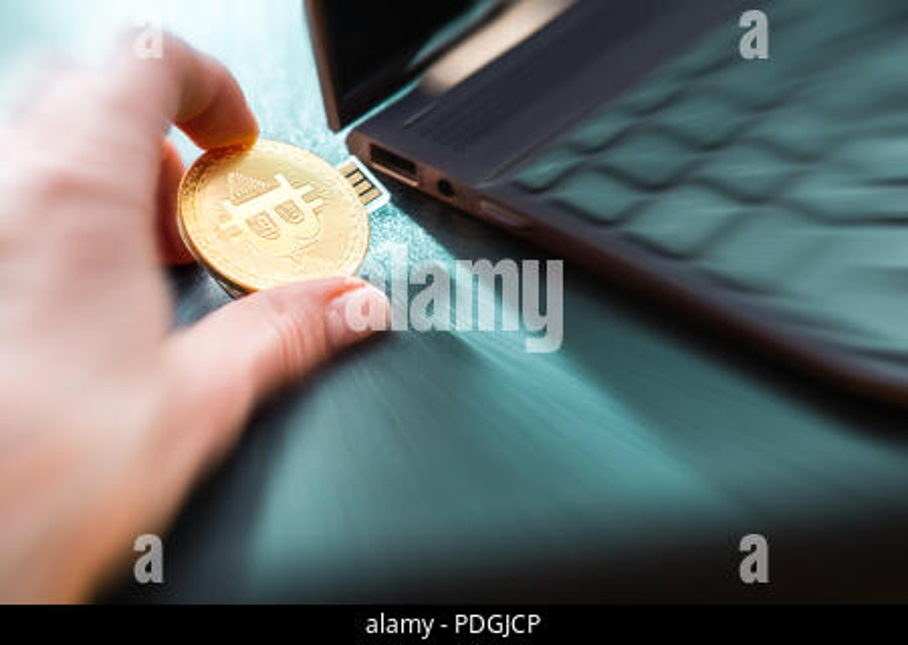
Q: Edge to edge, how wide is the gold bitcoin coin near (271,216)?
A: 4 centimeters.
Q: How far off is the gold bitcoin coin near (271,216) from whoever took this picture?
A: 24 centimeters.
